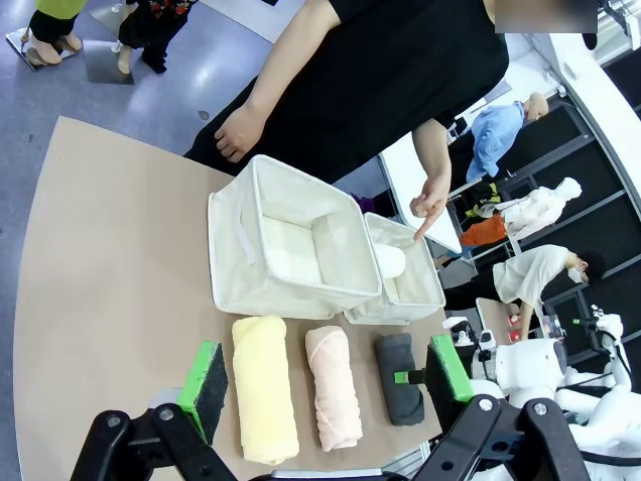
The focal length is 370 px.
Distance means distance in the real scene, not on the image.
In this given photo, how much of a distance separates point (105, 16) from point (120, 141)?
189.4cm

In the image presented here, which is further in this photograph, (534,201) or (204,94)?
(534,201)

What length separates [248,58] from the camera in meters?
2.61

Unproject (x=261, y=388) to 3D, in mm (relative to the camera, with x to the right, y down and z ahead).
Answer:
(-81, 202, 469)

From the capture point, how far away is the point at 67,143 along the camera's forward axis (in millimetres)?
445

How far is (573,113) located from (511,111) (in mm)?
2954

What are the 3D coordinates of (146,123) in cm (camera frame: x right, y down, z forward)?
(-86.9, -58.7, 162.8)

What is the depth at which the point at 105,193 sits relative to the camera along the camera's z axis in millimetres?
471

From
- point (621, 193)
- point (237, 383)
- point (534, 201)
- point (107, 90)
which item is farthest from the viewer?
point (621, 193)

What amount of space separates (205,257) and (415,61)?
0.50 meters

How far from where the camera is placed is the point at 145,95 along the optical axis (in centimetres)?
168.7

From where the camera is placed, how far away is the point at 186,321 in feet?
1.62

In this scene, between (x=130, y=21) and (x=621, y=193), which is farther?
(x=621, y=193)

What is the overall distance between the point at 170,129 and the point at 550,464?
6.456 ft

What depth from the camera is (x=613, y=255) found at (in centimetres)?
340.7

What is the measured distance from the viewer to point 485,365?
604 mm

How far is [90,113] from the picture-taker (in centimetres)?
138.5
